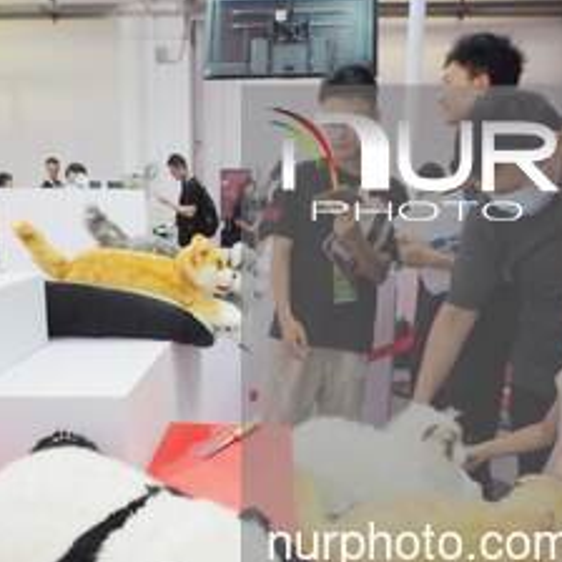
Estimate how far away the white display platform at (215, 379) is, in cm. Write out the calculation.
Edges: (219, 335), (219, 422)
Physical size ≈ 27.3 cm
Apparent size = 422 - 335 = 87 px
Focal length ≈ 640 px
Depth = focal length · physical size / apparent size = 640 · 27.3 / 87 = 200.8 cm
